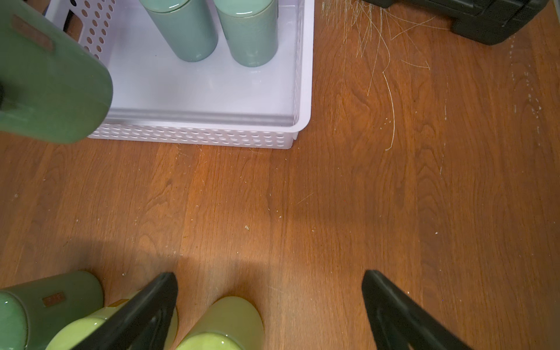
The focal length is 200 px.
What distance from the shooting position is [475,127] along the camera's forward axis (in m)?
0.265

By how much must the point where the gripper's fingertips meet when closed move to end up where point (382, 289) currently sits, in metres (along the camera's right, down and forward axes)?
(0.046, -0.005, -0.012)

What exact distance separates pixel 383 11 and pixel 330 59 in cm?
11.8

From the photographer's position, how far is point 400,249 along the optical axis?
0.241 meters

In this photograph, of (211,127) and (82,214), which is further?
(82,214)

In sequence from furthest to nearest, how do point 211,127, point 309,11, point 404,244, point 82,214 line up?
point 82,214, point 404,244, point 309,11, point 211,127

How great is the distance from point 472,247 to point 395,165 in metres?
0.123

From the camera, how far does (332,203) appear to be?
257 mm

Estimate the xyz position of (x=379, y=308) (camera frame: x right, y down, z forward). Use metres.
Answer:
(0.045, 0.053, 0.082)

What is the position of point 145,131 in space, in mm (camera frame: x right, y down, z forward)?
(-151, -46, 236)

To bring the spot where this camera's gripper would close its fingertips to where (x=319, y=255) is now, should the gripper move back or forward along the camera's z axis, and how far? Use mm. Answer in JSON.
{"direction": "forward", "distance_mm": 151}

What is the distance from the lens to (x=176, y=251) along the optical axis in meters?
0.257

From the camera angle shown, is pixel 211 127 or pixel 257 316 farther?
pixel 257 316

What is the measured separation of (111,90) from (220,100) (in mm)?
138

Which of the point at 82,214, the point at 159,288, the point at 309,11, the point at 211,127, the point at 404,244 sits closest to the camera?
the point at 159,288

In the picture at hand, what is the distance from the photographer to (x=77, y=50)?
0.154m

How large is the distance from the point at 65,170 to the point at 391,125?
1.559 ft

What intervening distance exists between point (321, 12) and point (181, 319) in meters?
0.460

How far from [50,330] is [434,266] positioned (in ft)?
1.363

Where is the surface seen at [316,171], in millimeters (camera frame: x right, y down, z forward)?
(60, -2, 267)

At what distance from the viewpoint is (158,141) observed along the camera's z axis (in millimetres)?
284

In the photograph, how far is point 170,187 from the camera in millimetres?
275

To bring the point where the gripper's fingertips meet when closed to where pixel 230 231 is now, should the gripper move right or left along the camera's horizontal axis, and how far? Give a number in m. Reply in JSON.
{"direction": "left", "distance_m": 0.056}

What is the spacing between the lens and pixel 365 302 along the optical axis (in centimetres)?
9.1

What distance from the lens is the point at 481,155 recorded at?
25.7cm

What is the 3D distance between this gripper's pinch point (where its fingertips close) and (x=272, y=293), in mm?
170

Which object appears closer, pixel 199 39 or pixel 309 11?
pixel 309 11
